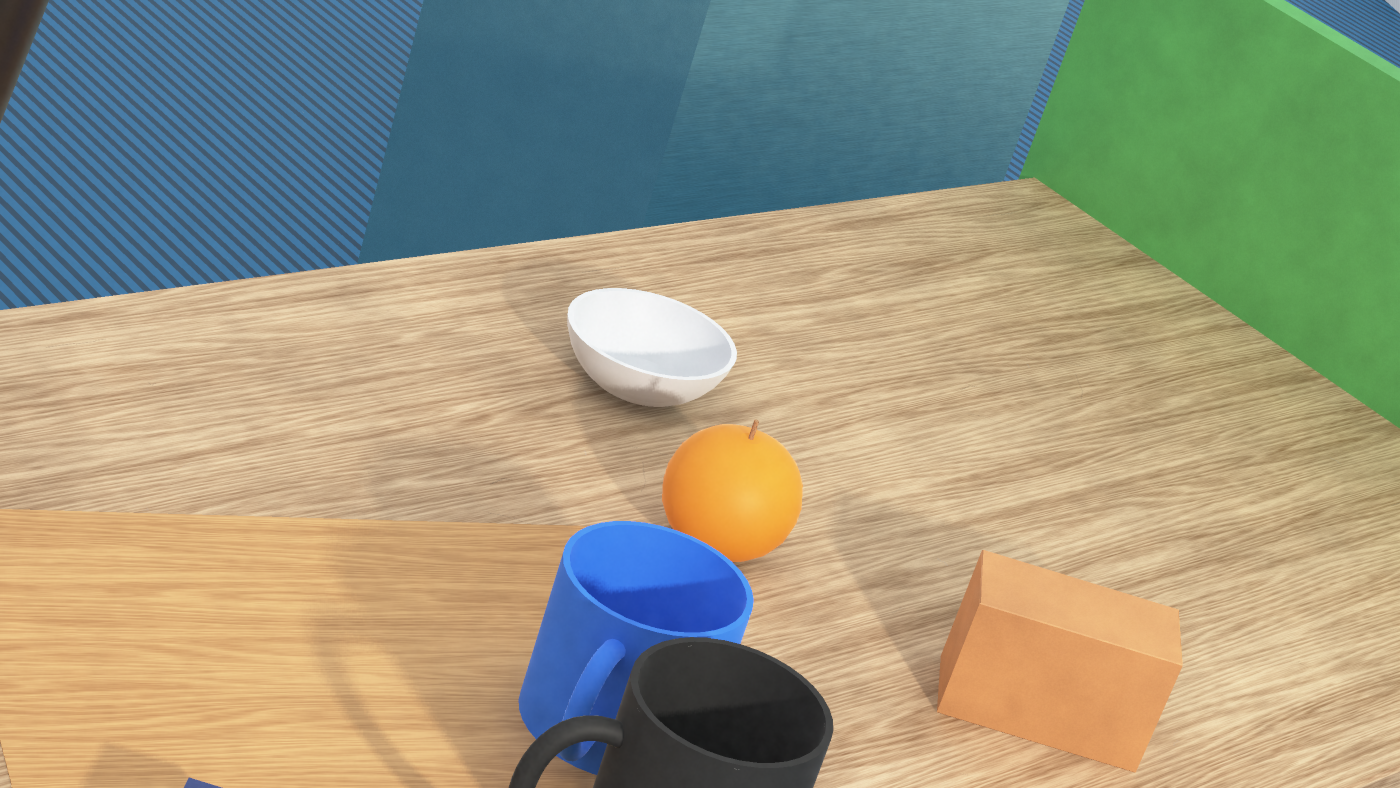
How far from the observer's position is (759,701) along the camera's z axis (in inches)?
44.93

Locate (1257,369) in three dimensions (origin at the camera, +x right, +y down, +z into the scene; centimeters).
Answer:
(34.6, -1.5, 176.9)

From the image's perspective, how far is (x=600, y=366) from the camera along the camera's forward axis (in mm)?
1480

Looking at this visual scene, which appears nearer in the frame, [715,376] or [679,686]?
[679,686]

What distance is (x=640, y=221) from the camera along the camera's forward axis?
256.4 centimetres

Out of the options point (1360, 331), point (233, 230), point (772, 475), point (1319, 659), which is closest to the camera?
point (772, 475)

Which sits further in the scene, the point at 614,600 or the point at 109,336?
the point at 109,336

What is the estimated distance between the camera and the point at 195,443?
135.5cm

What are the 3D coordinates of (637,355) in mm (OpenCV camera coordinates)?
(-34, -21, 1546)

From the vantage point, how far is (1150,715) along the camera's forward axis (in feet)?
4.332

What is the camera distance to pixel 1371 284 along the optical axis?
1.753 meters

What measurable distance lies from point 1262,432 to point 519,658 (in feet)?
1.956

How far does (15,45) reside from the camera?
105.5 cm

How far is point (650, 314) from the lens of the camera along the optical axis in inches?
61.07

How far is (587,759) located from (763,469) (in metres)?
0.207

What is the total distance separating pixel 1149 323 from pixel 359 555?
655 mm

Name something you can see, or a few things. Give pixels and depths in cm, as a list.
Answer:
- block (1059,661): 131.3 cm

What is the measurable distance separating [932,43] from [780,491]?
1.393 metres
